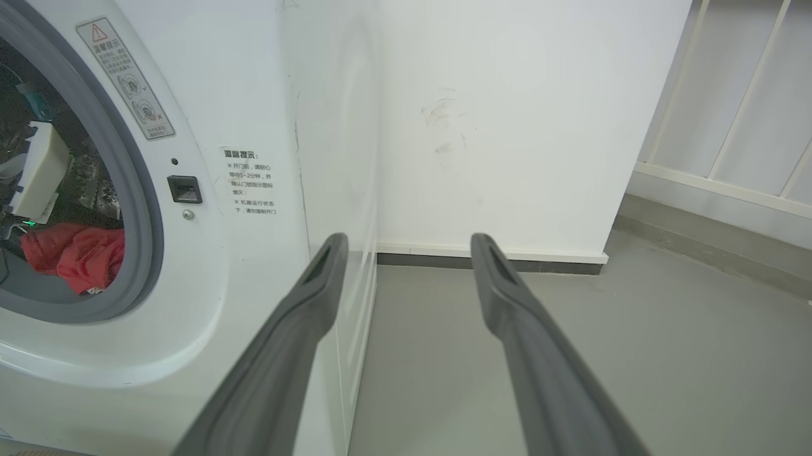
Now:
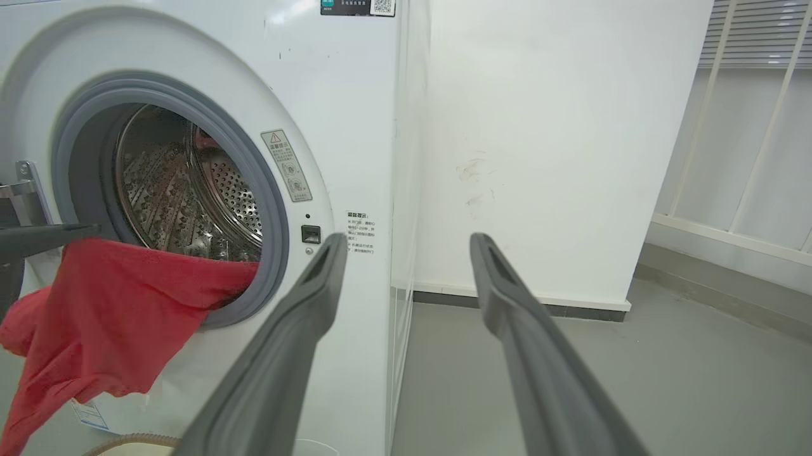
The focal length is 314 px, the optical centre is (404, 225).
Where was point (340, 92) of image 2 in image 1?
out of view
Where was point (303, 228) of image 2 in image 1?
[171, 180]
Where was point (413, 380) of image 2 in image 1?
[378, 352]
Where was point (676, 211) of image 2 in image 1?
[655, 158]
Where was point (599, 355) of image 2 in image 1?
[575, 312]
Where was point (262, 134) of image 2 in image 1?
[78, 28]
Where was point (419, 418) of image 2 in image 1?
[384, 394]
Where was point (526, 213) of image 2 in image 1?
[501, 161]
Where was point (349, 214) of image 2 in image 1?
[226, 153]
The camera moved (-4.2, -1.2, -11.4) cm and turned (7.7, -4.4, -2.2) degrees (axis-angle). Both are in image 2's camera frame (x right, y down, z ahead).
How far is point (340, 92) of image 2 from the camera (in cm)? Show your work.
Match in image 1: out of view, so can't triangulate
Depth by eye ≈ 29.4 cm
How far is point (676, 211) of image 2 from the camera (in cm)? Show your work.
Match in image 1: (655, 158)
Lens distortion: too large to triangulate
Depth by eye ≈ 130.4 cm
